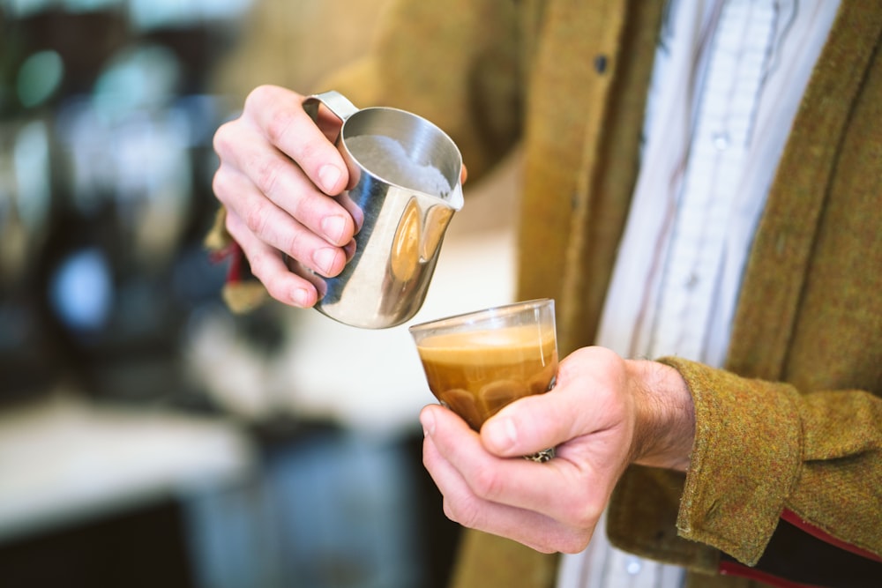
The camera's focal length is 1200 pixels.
object width the glass of coffee seen at x=490, y=358 (centimetres)	7.6
the stainless steel milk pitcher overall length (centimetres)	11.7
est. distance the stainless steel milk pitcher seen at x=388, y=212 to the glass of coffee seen at x=490, y=358 (centimetres)	9.2
depth reading for the stainless steel milk pitcher (centimetres)	60.6
